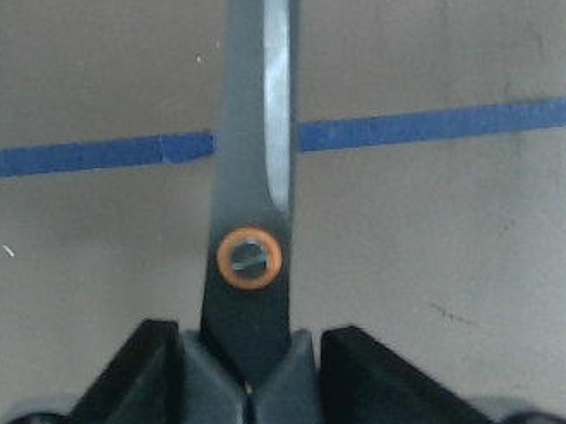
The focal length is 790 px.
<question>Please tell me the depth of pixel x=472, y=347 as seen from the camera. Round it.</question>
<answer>0.28 m.</answer>
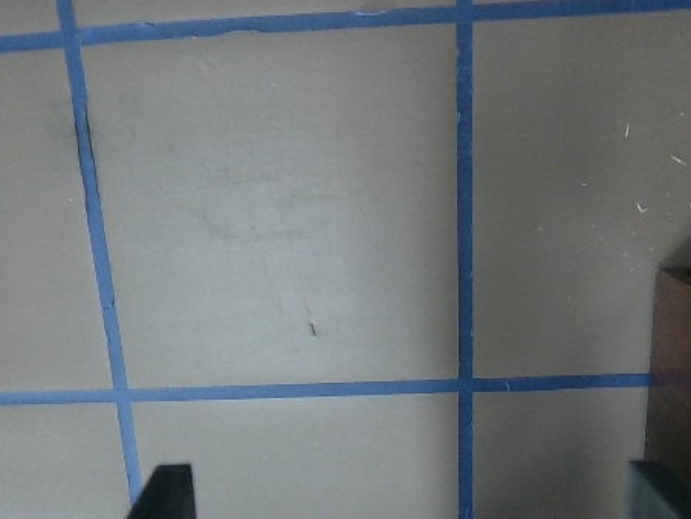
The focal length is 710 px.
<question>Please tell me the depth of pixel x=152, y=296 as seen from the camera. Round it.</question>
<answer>0.46 m.</answer>
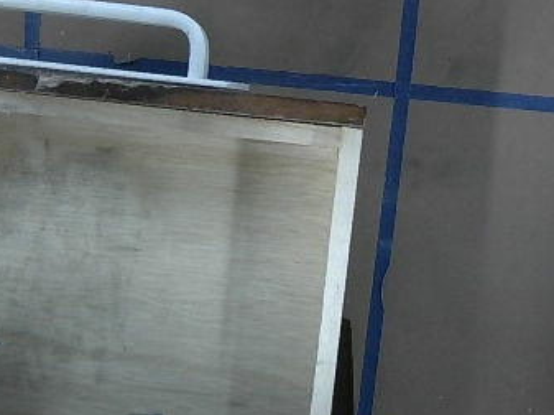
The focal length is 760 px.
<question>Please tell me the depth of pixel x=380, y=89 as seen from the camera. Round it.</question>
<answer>0.49 m.</answer>
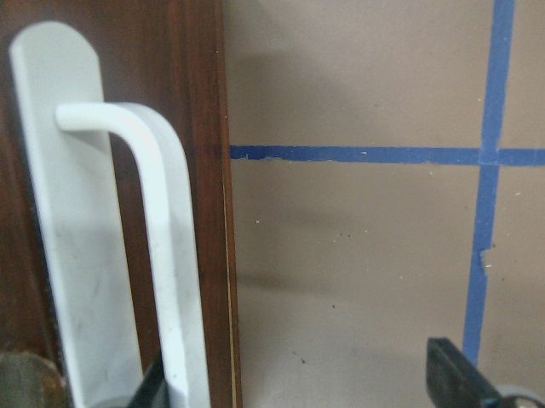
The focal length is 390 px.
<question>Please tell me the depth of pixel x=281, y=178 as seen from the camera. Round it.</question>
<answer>0.26 m.</answer>
